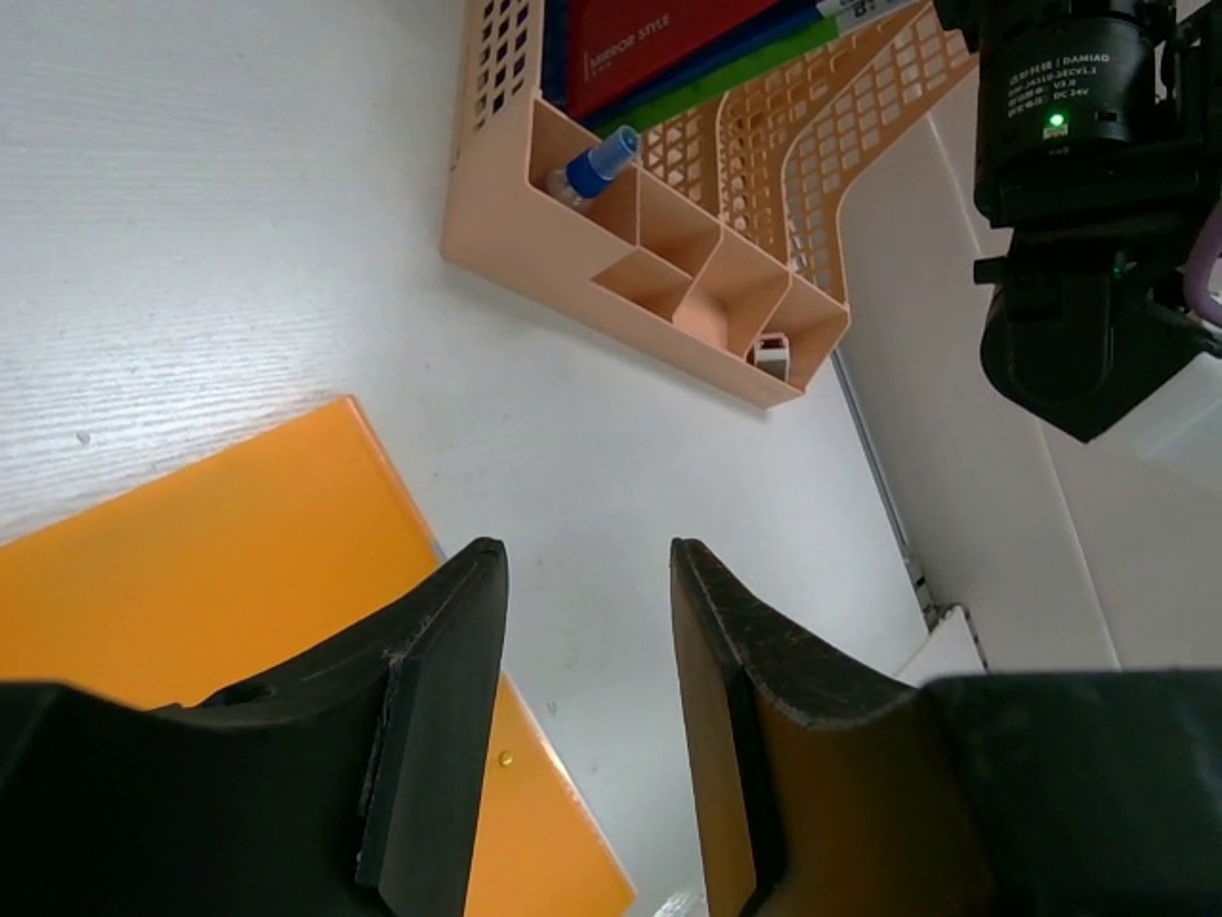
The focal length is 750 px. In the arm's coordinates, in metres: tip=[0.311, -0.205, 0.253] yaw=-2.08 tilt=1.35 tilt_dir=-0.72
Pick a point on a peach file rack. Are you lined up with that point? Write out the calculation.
Peach file rack: at (707, 253)
Going straight down, the gripper lands at: (231, 663)
Offset right in the image ≈ 0.228 m
Offset up in the image ≈ 0.275 m
Image right, in the arm's axes = (cos(yaw), sin(yaw)) = (cos(-2.08), sin(-2.08)) = (-0.487, -0.873)
Image up, in the arm's axes = (-sin(yaw), cos(yaw)) = (0.873, -0.487)
Move = offset right × image right + offset up × image up = 0.228 × (-0.487, -0.873) + 0.275 × (0.873, -0.487) = (0.129, -0.333) m
New position = tip + move = (0.311, -0.205) + (0.129, -0.333) = (0.440, -0.538) m
Length of the move = √(0.129² + (-0.333)²) = 0.357 m
Lined up (within 0.02 m)? 0.357 ≥ 0.02, so no
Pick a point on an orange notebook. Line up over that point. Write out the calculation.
Orange notebook: at (176, 591)
Going straight down, the gripper lands at: (231, 663)
Offset right in the image ≈ -0.026 m
Offset up in the image ≈ 0.027 m
Image right, in the arm's axes = (cos(yaw), sin(yaw)) = (cos(-2.08), sin(-2.08)) = (-0.487, -0.873)
Image up, in the arm's axes = (-sin(yaw), cos(yaw)) = (0.873, -0.487)
Move = offset right × image right + offset up × image up = -0.026 × (-0.487, -0.873) + 0.027 × (0.873, -0.487) = (0.036, 0.010) m
New position = tip + move = (0.311, -0.205) + (0.036, 0.010) = (0.347, -0.195) m
Length of the move = √(0.036² + 0.010²) = 0.037 m
Lined up to begin with (within 0.02 m)? 0.037 ≥ 0.02, so no
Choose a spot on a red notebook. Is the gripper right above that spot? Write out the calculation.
Red notebook: at (625, 42)
Going straight down, the gripper lands at: (231, 663)
Offset right in the image ≈ 0.125 m
Offset up in the image ≈ 0.356 m
Image right, in the arm's axes = (cos(yaw), sin(yaw)) = (cos(-2.08), sin(-2.08)) = (-0.487, -0.873)
Image up, in the arm's axes = (-sin(yaw), cos(yaw)) = (0.873, -0.487)
Move = offset right × image right + offset up × image up = 0.125 × (-0.487, -0.873) + 0.356 × (0.873, -0.487) = (0.250, -0.282) m
New position = tip + move = (0.311, -0.205) + (0.250, -0.282) = (0.561, -0.487) m
Length of the move = √(0.250² + (-0.282)²) = 0.377 m
Lined up (within 0.02 m)? 0.377 ≥ 0.02, so no
